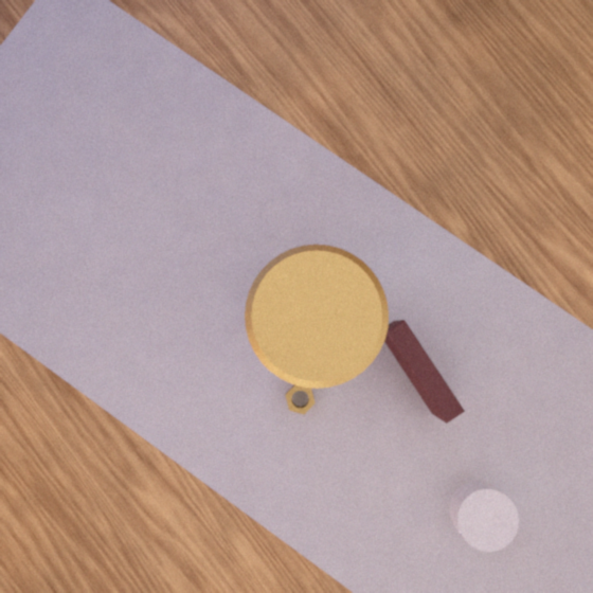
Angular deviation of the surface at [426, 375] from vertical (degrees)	90
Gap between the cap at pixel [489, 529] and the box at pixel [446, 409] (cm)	5
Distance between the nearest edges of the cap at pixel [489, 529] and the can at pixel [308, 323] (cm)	12
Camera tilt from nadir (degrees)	4
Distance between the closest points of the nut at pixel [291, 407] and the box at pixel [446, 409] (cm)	6
